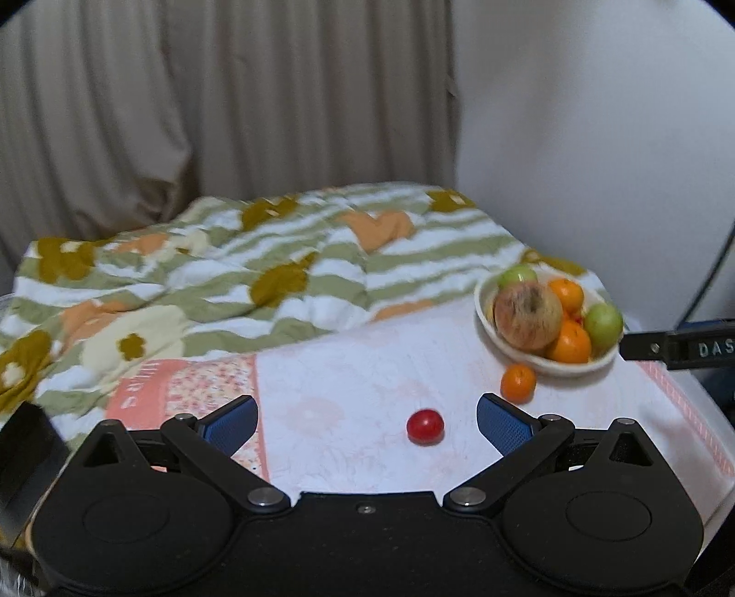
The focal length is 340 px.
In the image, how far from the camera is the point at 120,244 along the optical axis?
864mm

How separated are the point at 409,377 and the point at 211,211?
1.07m

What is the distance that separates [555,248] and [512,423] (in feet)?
3.50

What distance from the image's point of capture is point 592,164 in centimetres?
72.6

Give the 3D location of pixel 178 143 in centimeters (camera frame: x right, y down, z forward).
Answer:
(-67.4, -62.7, 96.8)

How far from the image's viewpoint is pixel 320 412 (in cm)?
32.3

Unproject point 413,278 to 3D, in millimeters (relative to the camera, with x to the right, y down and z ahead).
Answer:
(108, -100, 817)

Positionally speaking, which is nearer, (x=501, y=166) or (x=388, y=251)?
(x=388, y=251)

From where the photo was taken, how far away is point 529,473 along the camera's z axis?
69mm

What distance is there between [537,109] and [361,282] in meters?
0.79

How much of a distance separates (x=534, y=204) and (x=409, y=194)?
0.45 m

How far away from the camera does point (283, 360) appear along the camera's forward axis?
0.37 meters

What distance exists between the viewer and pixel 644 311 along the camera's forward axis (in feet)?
2.29

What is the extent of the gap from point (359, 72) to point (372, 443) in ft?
4.43

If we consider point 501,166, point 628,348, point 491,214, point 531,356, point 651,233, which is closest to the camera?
point 628,348

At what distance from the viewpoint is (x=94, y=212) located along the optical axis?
0.97 m

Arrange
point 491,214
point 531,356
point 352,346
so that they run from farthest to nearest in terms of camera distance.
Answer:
point 491,214 → point 352,346 → point 531,356

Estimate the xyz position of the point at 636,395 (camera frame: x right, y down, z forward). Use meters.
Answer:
(0.316, 0.088, 0.308)

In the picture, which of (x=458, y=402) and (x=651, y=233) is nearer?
(x=458, y=402)

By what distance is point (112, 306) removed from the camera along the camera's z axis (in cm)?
70.8

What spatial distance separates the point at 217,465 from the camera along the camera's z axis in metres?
0.07

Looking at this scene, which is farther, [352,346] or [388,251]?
[388,251]

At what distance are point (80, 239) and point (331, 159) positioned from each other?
3.678 feet
